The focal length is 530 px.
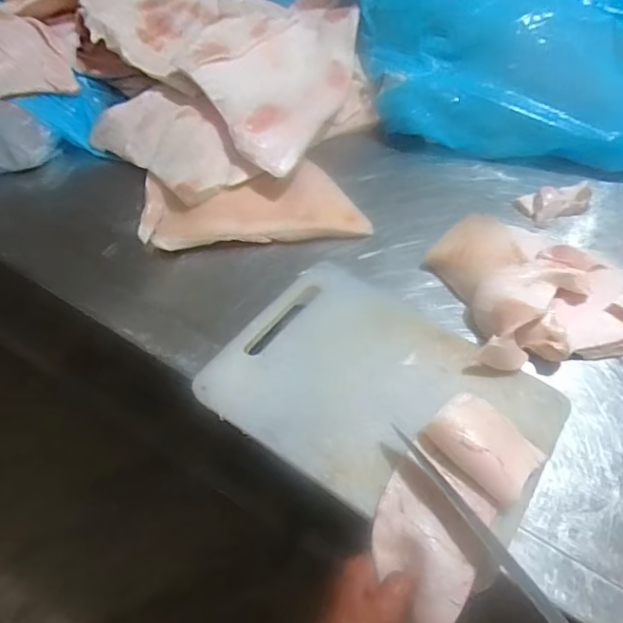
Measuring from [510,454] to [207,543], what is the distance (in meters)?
0.91

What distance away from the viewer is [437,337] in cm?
60.0

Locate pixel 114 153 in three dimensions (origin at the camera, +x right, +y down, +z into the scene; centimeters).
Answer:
(-27.5, -22.2, 78.2)

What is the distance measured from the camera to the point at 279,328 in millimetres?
610

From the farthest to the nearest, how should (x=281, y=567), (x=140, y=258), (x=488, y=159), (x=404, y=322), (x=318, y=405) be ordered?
(x=281, y=567) > (x=488, y=159) > (x=140, y=258) > (x=404, y=322) > (x=318, y=405)

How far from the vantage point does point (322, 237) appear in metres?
0.71

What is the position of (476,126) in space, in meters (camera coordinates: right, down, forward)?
(0.243, -0.267, 0.762)

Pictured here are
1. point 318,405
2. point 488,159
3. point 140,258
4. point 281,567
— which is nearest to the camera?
point 318,405

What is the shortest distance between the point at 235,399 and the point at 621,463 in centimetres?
40.9

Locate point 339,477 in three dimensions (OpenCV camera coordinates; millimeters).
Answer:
(29, 160, 499)

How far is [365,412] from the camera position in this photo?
525 mm

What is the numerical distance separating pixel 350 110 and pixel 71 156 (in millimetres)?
420

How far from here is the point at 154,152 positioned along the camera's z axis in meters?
0.74

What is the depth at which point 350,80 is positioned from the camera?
820 mm

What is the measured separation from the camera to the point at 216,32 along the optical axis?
82.4 centimetres

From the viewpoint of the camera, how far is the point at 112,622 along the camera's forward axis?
3.622 ft

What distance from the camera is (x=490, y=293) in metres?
0.59

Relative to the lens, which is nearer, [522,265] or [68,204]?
[522,265]

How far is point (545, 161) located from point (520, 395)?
41.6 centimetres

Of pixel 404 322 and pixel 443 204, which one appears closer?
pixel 404 322

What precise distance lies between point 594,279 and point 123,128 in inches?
25.74

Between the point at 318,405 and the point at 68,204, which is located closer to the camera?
the point at 318,405

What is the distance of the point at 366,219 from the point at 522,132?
280 mm
